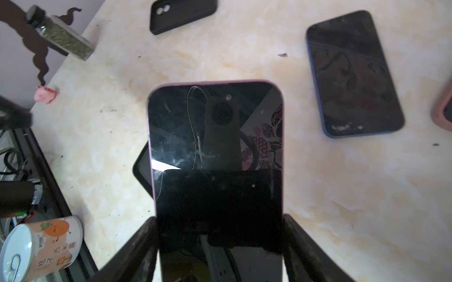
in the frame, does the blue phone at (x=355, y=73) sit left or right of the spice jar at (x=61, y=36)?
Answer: right
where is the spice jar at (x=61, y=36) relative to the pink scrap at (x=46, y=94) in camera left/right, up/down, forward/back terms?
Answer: 0.081 m right, 0.110 m up, 0.044 m back
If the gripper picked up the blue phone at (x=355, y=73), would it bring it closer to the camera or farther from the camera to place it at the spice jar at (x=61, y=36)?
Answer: farther
